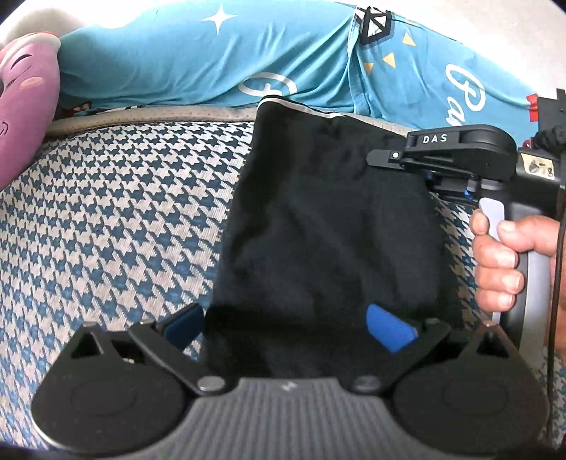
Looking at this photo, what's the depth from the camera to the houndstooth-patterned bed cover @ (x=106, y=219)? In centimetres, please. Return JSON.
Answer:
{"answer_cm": 20.0}
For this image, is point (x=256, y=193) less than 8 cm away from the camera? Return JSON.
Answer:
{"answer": false}
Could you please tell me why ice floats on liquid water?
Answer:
Ice floats because it is less dense than liquid water.
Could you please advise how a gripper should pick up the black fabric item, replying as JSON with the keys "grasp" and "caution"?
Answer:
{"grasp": "Pinch an edge of the fabric gently and lift slowly", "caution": "Avoid catching the patterned cloth underneath"}
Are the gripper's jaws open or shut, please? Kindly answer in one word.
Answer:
Open
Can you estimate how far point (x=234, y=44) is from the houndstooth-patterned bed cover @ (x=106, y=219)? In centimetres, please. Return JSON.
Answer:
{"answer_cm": 26.7}
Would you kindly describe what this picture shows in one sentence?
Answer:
A hand-held gripper is positioned over a piece of black fabric on a patterned bed cover, with turquoise printed fabric behind it and something pink at the left edge.
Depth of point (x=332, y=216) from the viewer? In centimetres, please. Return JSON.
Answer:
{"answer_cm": 19.8}
